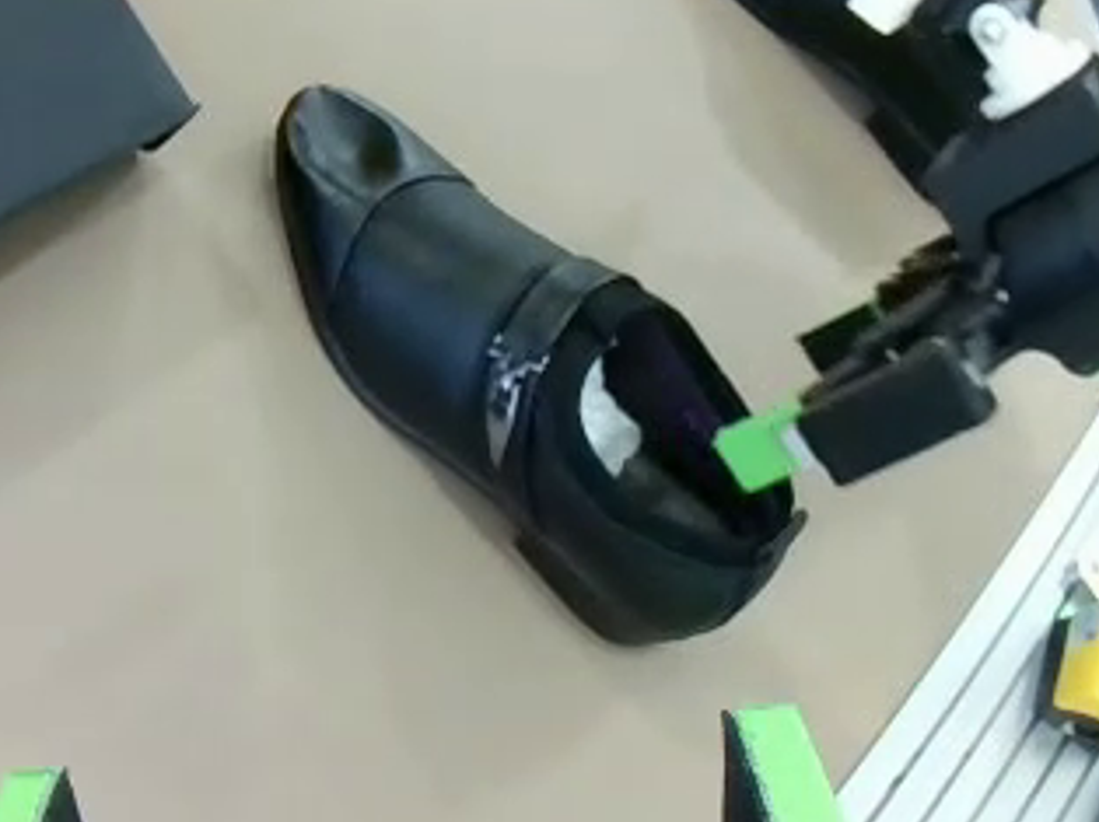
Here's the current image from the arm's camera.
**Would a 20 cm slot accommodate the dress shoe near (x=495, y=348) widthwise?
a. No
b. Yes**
b

